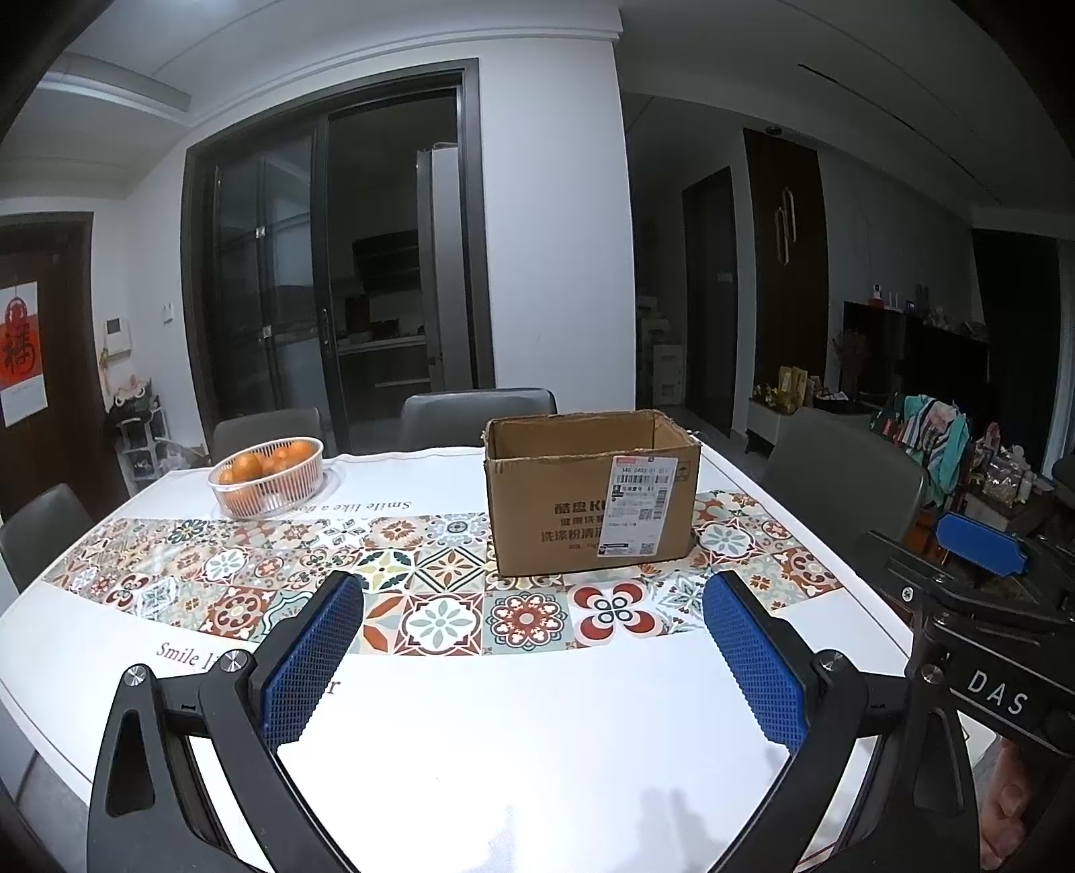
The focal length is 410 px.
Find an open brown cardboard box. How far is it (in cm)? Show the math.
Position in the image: (591, 493)
Edges: (487, 498), (696, 482)
Size in the image = √((696 − 487)² + (498 − 482)²) = 210 px
Physical size ≈ 23.3 cm
Depth = focal length × physical size ÷ size in the image = 410 × 23.3 ÷ 210 = 45.5 cm
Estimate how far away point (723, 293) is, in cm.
280.0
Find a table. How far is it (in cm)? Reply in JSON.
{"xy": [537, 752], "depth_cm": 25.9}
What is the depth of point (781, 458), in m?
0.688
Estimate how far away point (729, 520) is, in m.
0.554
